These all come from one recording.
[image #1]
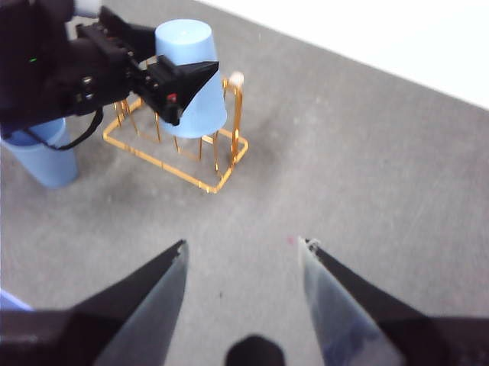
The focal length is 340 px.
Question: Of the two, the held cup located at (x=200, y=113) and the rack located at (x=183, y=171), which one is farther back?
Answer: The rack is the farther one.

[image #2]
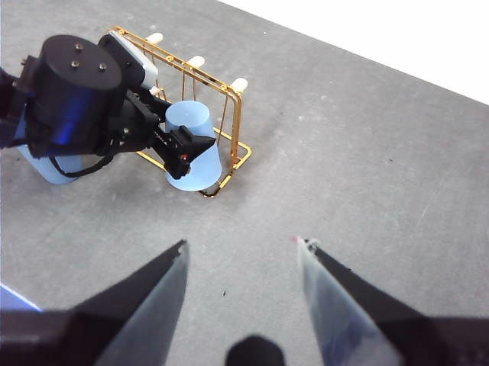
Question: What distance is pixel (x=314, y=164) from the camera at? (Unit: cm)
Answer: Its depth is about 60.4 cm.

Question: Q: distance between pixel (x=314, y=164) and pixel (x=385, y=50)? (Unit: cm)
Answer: The distance is about 37.1 cm.

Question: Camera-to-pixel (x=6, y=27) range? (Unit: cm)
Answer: Approximately 70.7 cm.

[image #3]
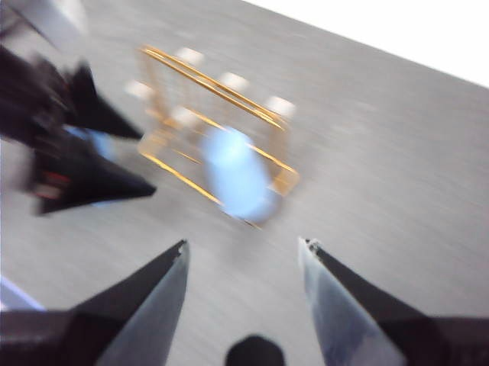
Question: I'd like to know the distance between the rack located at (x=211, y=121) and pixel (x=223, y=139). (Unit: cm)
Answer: Roughly 21.4 cm in a straight line.

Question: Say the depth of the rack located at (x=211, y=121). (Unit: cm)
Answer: About 62.0 cm from the camera.

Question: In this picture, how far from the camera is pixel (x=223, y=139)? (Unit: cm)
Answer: 41.8 cm.

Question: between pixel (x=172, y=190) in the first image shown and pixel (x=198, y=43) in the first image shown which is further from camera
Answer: Pixel (x=172, y=190) in the first image shown is the more distant one.

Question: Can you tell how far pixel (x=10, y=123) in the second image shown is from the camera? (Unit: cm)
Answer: It's roughly 28.9 cm from the lens.

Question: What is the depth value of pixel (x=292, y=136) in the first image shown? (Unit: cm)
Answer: Close to 64.3 cm.

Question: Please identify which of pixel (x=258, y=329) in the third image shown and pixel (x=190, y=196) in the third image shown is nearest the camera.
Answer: The nearer one is pixel (x=258, y=329) in the third image shown.

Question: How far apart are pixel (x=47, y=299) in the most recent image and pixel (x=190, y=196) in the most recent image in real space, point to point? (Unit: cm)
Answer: Looks like 22.9 cm.

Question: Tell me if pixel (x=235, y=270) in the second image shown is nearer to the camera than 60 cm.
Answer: Yes

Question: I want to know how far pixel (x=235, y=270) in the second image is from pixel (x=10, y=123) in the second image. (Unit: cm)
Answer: Roughly 31.4 cm.

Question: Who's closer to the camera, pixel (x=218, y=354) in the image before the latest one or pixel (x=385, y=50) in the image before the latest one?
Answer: It looks like pixel (x=218, y=354) in the image before the latest one is nearer.

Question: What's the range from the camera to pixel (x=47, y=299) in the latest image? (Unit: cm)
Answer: About 44.1 cm.

